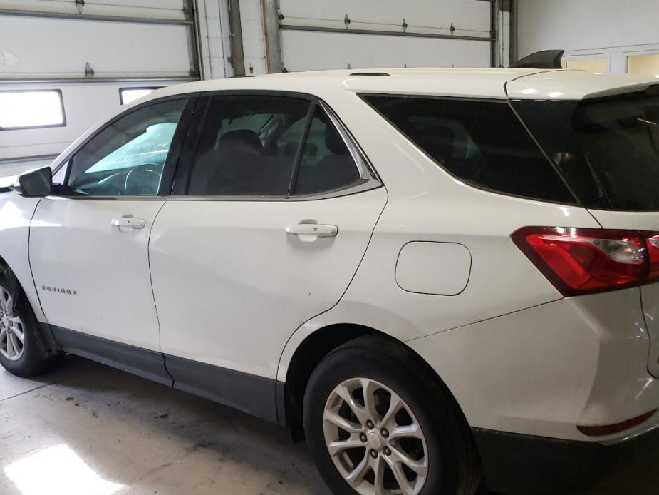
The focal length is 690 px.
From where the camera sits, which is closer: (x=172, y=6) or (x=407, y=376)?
(x=407, y=376)

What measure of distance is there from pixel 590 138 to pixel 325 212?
0.87 meters

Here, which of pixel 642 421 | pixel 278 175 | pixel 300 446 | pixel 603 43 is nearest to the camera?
pixel 642 421

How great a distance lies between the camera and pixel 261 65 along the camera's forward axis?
819 cm

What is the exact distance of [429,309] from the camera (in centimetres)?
201

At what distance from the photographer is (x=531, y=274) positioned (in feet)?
6.03

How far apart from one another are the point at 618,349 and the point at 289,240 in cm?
114

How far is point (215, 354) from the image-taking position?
2745mm

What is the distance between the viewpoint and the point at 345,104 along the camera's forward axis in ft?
7.82

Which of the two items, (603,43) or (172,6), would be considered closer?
(172,6)

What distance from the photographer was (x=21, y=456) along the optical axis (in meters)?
3.14

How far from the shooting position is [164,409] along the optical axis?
3.53 metres

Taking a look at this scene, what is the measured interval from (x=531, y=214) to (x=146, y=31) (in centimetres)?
619

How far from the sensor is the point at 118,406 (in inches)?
141

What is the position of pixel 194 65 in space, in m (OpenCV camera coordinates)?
(-1.45, -1.97, 7.65)

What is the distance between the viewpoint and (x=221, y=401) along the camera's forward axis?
2821 millimetres

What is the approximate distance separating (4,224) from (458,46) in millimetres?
8645

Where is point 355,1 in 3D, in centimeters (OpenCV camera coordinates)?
(35, -323, 914)

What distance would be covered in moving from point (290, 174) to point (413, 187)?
0.56m

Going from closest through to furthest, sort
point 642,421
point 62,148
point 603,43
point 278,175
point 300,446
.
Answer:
point 642,421 → point 278,175 → point 300,446 → point 62,148 → point 603,43

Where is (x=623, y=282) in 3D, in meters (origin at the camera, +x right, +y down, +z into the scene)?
(0.78, 0.09, 1.77)

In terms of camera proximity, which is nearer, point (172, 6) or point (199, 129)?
point (199, 129)

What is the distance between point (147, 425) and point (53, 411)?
0.59 meters
